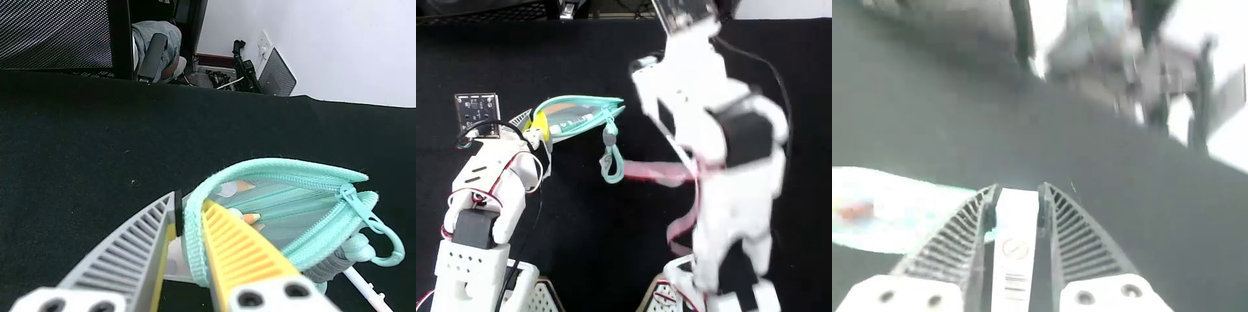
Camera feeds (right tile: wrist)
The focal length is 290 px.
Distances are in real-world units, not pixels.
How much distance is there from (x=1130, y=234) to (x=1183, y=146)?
185 millimetres

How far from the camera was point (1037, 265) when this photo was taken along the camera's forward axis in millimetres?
365

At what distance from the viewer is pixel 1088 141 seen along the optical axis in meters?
0.471

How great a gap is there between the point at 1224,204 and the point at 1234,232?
0.137 feet

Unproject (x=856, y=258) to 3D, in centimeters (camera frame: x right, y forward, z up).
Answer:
(-21.2, 34.9, -12.6)

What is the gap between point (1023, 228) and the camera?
0.425ft

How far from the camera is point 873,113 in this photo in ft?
1.510

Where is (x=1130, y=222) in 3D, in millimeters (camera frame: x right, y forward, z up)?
(130, 411, -99)

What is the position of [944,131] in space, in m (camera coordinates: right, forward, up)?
(-0.141, 0.456, 0.032)

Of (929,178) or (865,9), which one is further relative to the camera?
(865,9)

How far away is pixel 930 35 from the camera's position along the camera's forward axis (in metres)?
0.556

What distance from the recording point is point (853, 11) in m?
0.566

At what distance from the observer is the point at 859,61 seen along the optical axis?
1.669ft

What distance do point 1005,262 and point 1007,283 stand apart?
0.011 m

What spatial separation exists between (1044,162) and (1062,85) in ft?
0.526

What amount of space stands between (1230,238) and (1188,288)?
4.04 inches

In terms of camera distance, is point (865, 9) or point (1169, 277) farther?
point (865, 9)

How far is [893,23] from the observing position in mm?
562

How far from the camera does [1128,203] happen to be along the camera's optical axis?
42.5 cm

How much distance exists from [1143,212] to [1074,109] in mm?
198

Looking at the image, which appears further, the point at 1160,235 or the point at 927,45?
the point at 927,45
